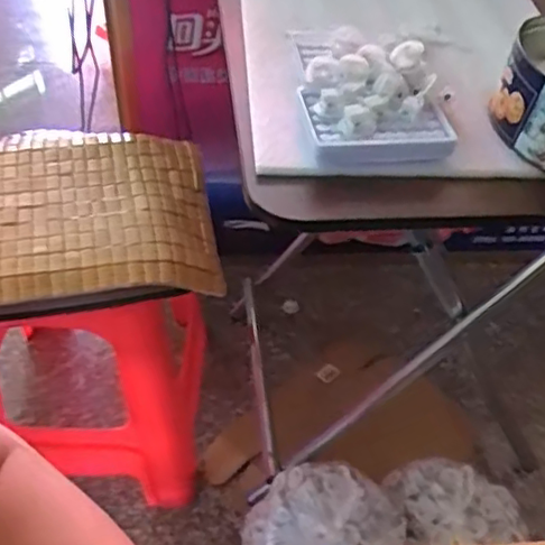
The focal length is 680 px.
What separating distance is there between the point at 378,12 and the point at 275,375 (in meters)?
0.680

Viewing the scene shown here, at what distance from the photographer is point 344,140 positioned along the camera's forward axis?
599mm

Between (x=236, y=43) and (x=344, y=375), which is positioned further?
(x=344, y=375)

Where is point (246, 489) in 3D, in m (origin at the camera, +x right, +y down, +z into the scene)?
(-0.045, 0.368, 1.141)

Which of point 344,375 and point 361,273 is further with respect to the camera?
point 361,273

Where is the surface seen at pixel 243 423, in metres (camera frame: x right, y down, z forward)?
(-0.052, 0.273, 1.224)

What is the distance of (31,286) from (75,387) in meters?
0.541

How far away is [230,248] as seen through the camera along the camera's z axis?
1.415 metres

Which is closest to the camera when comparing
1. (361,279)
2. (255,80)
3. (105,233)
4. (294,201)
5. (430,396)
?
(294,201)

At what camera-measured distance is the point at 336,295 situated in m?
1.411

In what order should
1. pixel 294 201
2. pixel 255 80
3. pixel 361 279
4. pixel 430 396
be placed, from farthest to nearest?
pixel 361 279, pixel 430 396, pixel 255 80, pixel 294 201

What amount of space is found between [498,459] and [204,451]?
21.35 inches

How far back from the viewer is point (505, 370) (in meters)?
1.223

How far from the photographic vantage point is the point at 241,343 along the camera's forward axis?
4.410 feet

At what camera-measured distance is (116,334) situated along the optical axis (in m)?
0.860

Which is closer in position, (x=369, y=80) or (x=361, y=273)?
(x=369, y=80)

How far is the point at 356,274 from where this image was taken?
1451 millimetres

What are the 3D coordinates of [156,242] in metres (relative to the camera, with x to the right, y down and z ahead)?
(-0.145, -0.037, 0.856)

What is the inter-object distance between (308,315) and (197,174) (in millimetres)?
482

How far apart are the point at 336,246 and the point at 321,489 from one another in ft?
2.024

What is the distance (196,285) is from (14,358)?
649mm

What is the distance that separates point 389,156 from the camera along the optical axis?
1.994 feet

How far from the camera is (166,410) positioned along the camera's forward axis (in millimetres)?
1059
